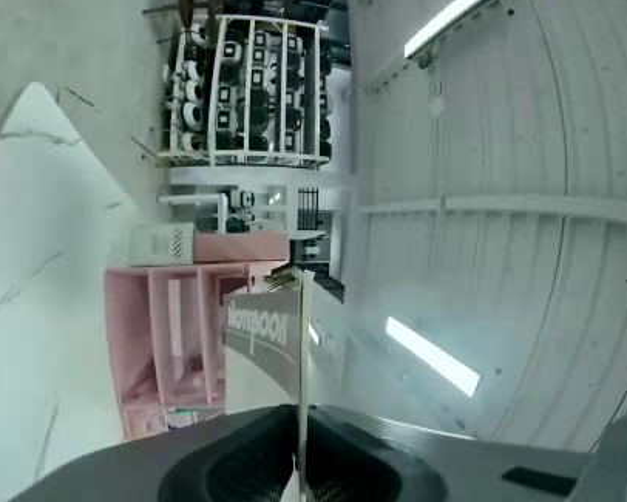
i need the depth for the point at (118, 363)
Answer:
The point at (118, 363) sits about 277 mm away.
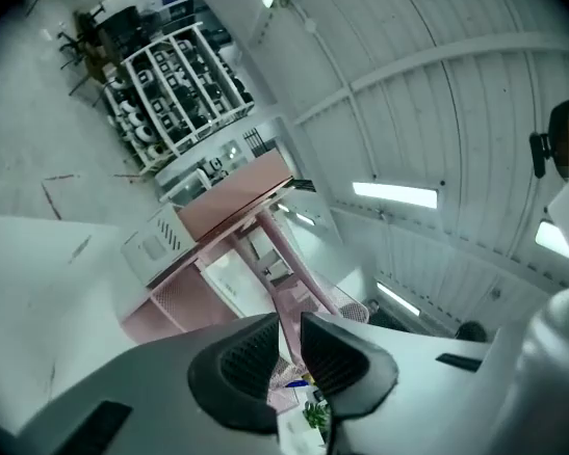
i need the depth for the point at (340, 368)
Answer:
The point at (340, 368) sits about 60 mm away.
